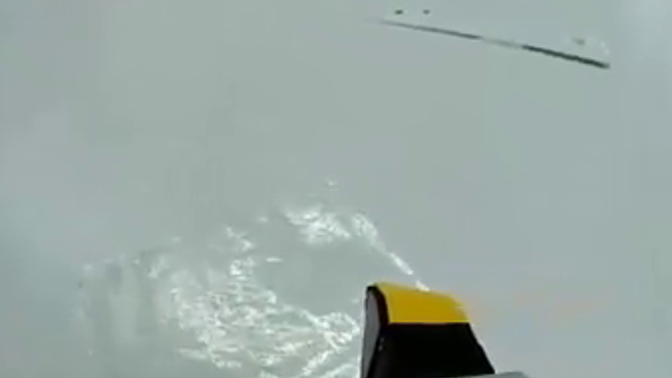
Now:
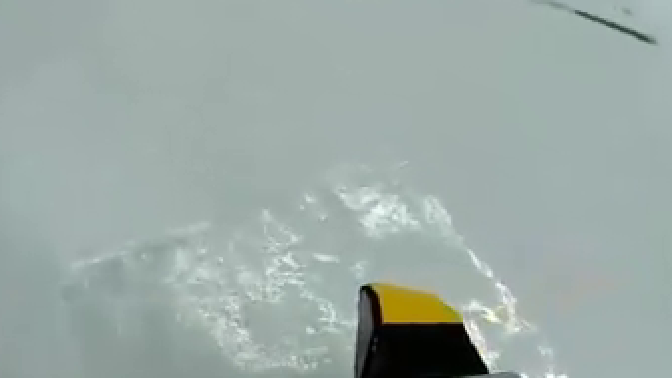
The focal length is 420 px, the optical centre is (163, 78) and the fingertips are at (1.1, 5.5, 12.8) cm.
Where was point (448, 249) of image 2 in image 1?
[374, 256]
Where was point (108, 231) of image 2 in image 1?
[109, 243]
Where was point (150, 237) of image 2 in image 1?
[144, 247]
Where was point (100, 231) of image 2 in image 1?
[102, 243]
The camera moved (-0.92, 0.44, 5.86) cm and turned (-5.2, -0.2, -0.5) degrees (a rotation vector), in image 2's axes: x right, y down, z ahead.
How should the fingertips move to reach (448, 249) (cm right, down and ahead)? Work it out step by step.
Match in image 1: (374, 256)
Lens distortion: too large to triangulate
Depth: about 13.8 cm
Right of the camera: about 12.2 cm
Down from the camera: about 7.3 cm
From the fingertips = (right, down, depth) - fingertips = (12.2, 7.3, 13.8) - (1.1, 5.5, 12.8) = (11.1, 1.8, 1.0) cm
If I closed now, would that point be between the fingertips? no
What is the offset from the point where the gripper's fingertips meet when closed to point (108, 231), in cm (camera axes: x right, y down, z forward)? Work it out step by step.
Match in image 1: (109, 243)
Lens distortion: too large to triangulate
Depth: about 18.7 cm
Right of the camera: about -2.6 cm
Down from the camera: about 7.2 cm
From the fingertips = (right, down, depth) - fingertips = (-2.6, 7.2, 18.7) - (1.1, 5.5, 12.8) = (-3.7, 1.7, 5.9) cm
If I closed now, would that point be between the fingertips? no
